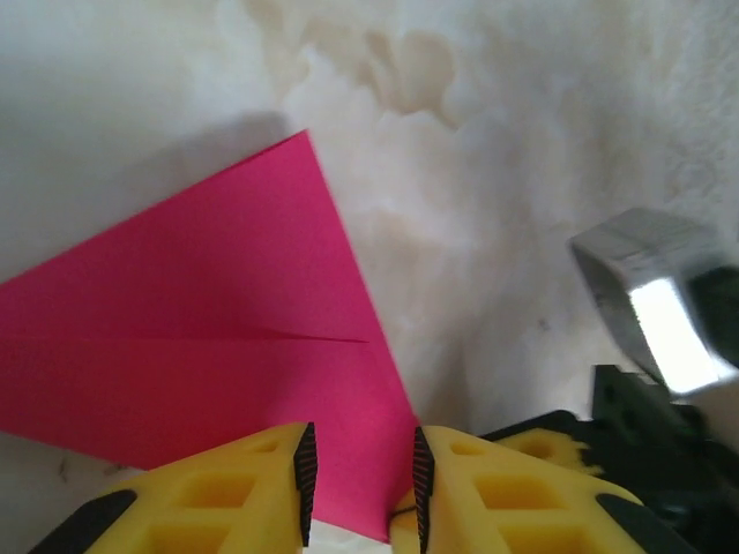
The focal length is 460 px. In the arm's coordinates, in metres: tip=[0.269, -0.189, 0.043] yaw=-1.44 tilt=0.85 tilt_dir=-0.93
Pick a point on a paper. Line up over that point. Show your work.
Paper: at (219, 346)
Going straight down, the gripper lands at: (287, 411)
Error right in the picture ~ -0.018 m
Error up in the picture ~ 0.019 m
Picture right, in the arm's axes = (cos(yaw), sin(yaw)) = (cos(-1.44), sin(-1.44)) = (0.130, -0.991)
Picture up, in the arm's axes = (-sin(yaw), cos(yaw)) = (0.991, 0.130)
Move = error right * picture right + error up * picture up = -0.018 * (0.130, -0.991) + 0.019 * (0.991, 0.130) = (0.016, 0.020) m
Goal = tip + move = (0.269, -0.189) + (0.016, 0.020) = (0.285, -0.169) m
Length of the move = sqrt(0.016**2 + 0.020**2) = 0.026 m
Lined up before moving (within 0.02 m)? 0.026 >= 0.02, so no
